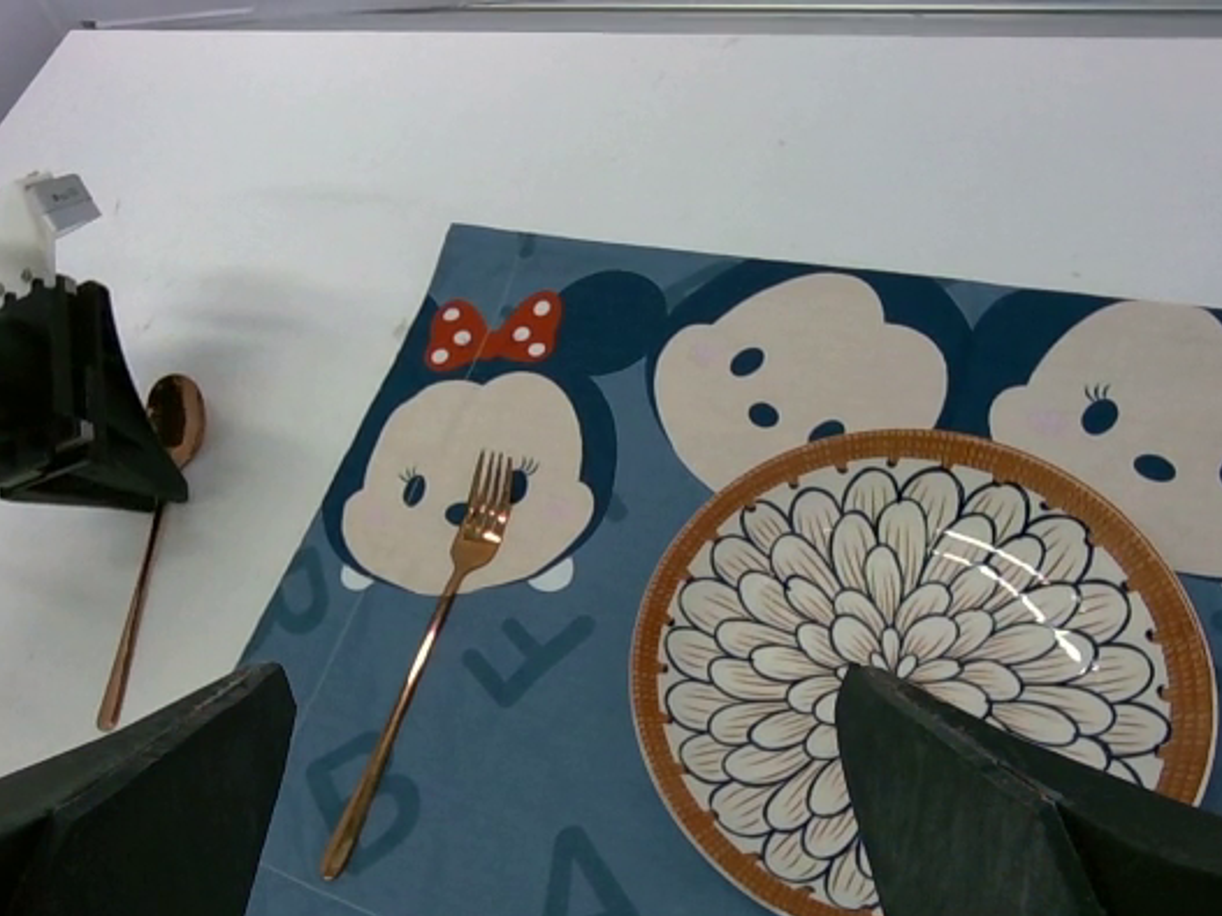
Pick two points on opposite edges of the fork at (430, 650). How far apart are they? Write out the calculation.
Actual size: about 21.0 cm
Edges: (345, 868), (506, 458)
Apparent size = sqrt((506 - 345)^2 + (868 - 458)^2) = 440 px
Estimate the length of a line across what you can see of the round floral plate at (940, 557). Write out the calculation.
Actual size: about 20.3 cm
Edges: (656, 786), (1153, 550)
Apparent size = sqrt((1153 - 656)^2 + (786 - 550)^2) = 550 px
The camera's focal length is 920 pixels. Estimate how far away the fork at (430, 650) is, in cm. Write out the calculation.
Distance from the camera = focal length * actual size / apparent size = 920 * 21.0 / 440 = 43.9 cm
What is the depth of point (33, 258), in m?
0.444
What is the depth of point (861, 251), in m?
0.468
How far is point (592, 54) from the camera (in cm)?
59.5
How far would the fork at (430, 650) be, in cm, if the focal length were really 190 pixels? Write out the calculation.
Distance from the camera = focal length * actual size / apparent size = 190 * 21.0 / 440 = 9.1 cm
